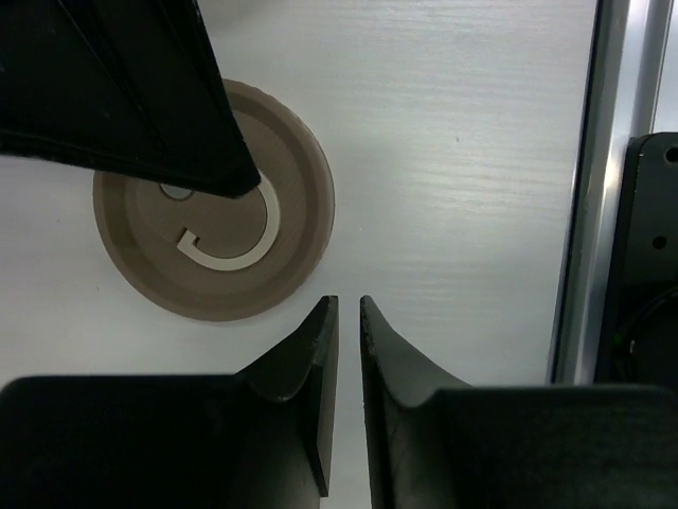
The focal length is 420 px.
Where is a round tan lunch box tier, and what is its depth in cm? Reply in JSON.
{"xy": [142, 223], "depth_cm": 20.1}
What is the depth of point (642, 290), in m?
0.198
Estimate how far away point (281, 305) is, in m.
0.221
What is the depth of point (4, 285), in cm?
22.7
